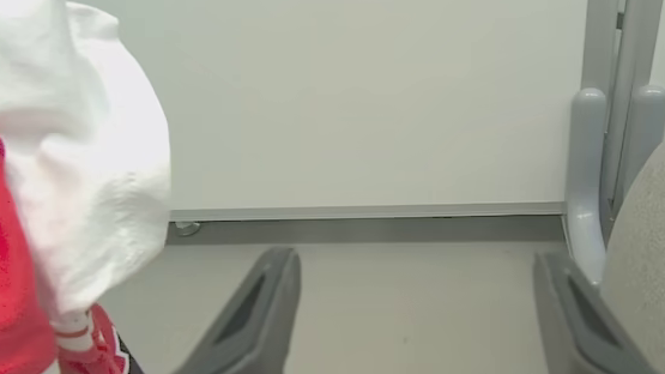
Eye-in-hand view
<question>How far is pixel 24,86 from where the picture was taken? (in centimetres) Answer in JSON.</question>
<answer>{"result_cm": 21}</answer>
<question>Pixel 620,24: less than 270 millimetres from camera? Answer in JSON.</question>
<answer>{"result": false}</answer>
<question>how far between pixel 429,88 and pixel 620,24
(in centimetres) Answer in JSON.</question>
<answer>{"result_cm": 22}</answer>
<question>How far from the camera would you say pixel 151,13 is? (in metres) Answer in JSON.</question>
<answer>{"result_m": 0.72}</answer>
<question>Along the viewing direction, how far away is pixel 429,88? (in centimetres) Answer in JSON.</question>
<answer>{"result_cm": 70}</answer>
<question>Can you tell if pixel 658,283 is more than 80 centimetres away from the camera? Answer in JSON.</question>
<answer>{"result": false}</answer>
